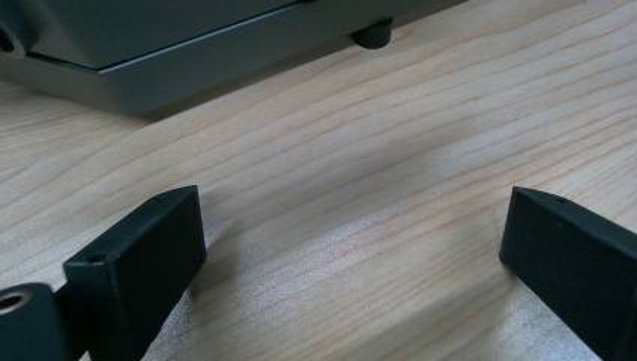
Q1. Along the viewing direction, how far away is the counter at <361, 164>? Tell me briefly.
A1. 4.5 in from the camera.

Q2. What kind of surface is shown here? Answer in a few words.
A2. A light wood-grain surface

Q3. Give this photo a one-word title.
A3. Gripper

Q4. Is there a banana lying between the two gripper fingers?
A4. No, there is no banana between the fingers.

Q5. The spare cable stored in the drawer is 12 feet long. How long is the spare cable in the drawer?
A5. The spare cable is 12 feet long.

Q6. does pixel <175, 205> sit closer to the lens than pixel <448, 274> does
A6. Yes.

